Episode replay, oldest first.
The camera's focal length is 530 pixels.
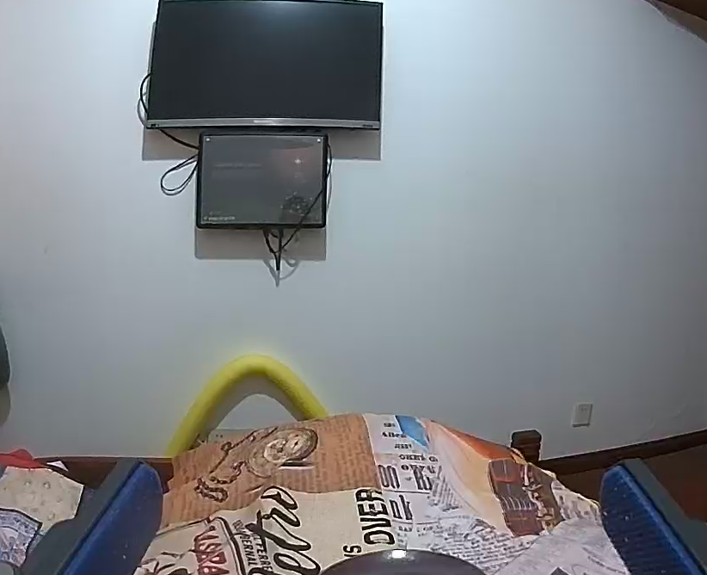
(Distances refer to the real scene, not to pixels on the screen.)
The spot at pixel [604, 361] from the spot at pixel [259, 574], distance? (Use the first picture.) 1.78 m
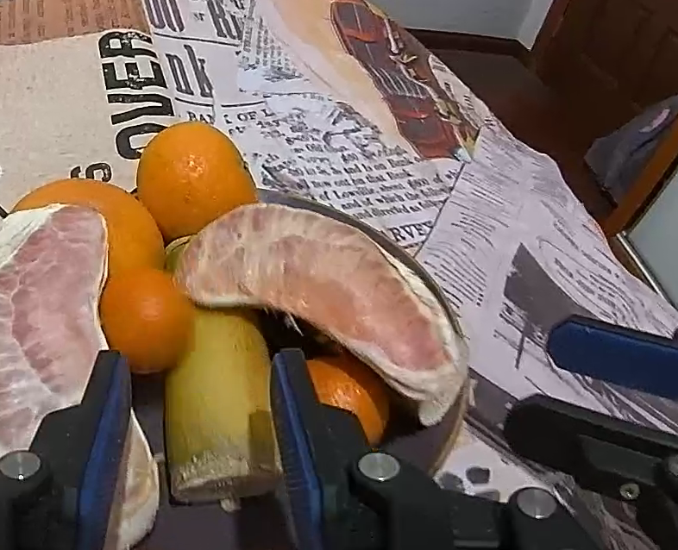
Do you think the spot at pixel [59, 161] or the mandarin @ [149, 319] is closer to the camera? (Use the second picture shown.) The mandarin @ [149, 319]
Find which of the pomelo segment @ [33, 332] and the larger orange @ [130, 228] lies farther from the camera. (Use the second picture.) The larger orange
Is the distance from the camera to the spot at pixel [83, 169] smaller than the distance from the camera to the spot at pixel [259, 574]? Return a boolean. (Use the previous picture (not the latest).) False
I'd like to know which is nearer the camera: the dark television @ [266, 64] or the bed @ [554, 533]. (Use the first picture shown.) The bed
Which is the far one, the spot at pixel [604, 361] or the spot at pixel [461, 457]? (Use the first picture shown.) The spot at pixel [604, 361]
